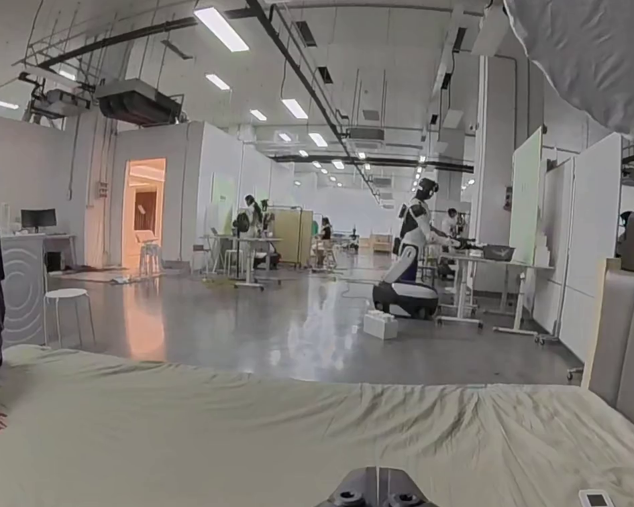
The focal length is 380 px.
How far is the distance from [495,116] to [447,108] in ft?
5.124

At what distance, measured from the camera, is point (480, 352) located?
9.250ft

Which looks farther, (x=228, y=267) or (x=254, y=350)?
(x=228, y=267)

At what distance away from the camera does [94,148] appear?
6913mm

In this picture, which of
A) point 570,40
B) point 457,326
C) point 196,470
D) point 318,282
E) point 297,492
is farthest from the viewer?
point 318,282

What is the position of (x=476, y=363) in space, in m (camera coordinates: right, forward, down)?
(1.156, 2.512, 0.792)

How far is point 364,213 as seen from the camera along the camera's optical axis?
23.107 ft

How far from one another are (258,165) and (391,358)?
5.893m

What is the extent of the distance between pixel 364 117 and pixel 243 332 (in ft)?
19.271

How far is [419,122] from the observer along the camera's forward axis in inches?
286.65

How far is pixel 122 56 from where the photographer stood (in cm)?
634.9

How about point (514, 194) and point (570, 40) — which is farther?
point (514, 194)

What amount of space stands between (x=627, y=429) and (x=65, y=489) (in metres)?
1.095

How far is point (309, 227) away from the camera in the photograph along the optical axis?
706.3 centimetres

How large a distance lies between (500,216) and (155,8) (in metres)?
6.481

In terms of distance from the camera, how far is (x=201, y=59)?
6991 millimetres

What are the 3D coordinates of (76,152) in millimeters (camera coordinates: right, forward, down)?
(-4944, 6799, -2183)

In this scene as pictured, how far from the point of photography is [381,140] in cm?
730.8

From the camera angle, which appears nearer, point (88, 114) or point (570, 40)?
point (570, 40)

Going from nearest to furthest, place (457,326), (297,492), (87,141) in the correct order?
1. (297,492)
2. (457,326)
3. (87,141)

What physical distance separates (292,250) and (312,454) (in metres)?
6.500

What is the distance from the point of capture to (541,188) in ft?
11.354

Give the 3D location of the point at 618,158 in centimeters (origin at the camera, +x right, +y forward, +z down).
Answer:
(196.6, 196.5, -72.7)
